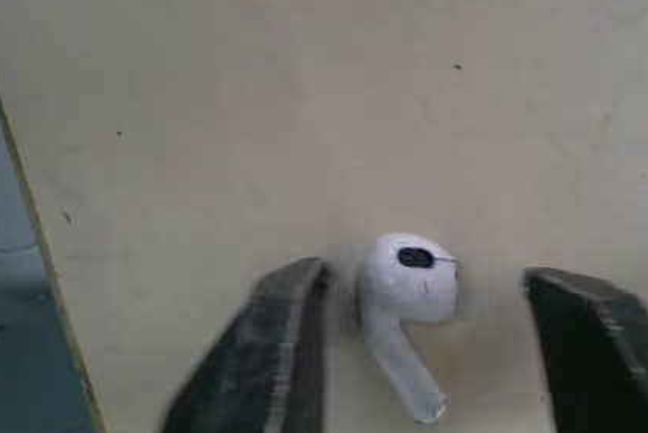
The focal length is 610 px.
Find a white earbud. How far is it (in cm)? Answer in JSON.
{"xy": [408, 277], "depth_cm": 9.7}
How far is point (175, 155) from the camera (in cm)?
10.2
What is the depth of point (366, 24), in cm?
10.5
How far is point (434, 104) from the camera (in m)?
0.104
